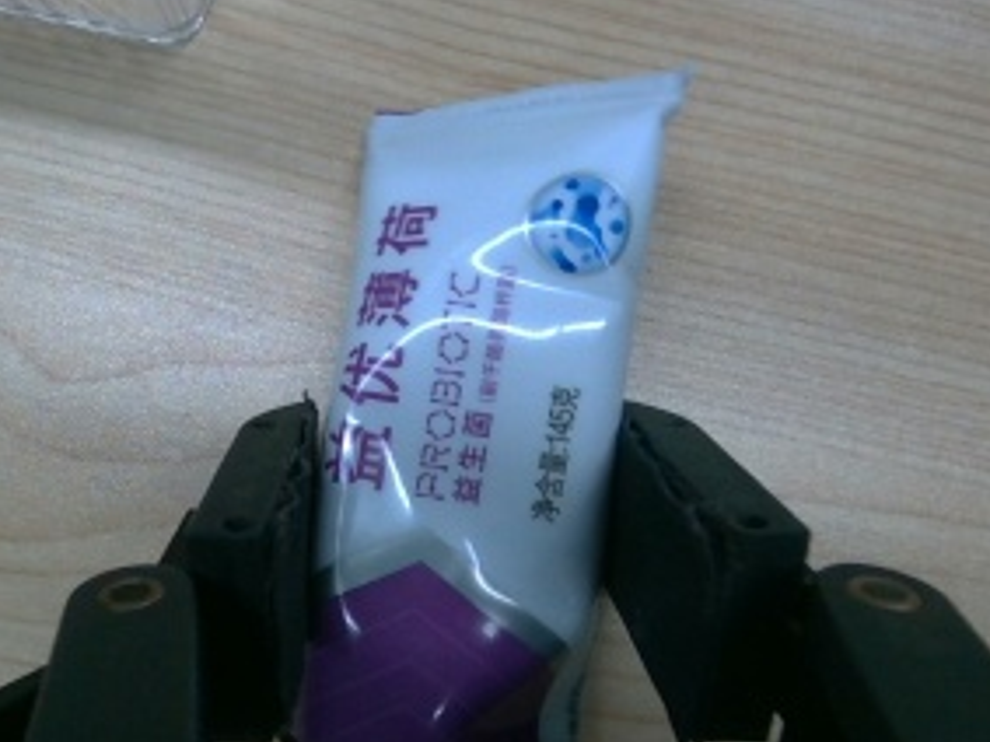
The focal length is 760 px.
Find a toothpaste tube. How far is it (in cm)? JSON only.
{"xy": [508, 180], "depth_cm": 8.3}
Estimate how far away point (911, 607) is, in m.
0.063
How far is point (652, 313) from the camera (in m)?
0.115
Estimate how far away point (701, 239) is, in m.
0.116
